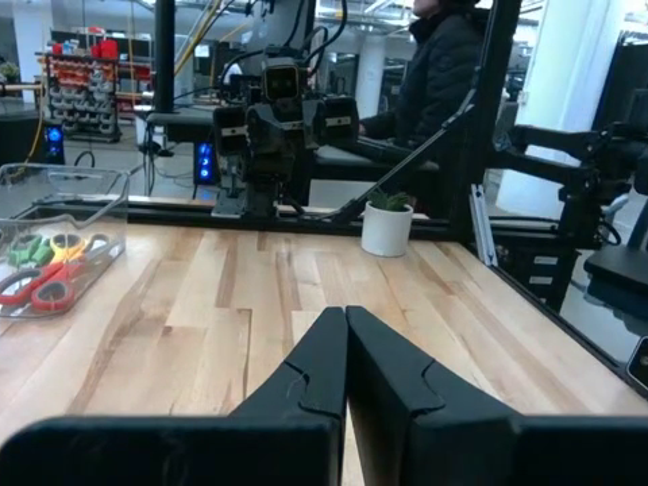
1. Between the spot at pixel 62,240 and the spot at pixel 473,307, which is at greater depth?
The spot at pixel 473,307
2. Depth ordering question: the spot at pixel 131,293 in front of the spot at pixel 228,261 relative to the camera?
Yes
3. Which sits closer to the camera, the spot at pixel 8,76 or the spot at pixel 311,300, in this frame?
The spot at pixel 311,300
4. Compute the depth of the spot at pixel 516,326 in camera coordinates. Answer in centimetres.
51.7 cm
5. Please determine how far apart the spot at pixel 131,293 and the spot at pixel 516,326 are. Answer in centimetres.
44.9 cm
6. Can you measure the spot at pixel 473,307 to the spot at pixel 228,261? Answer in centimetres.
33.1 cm
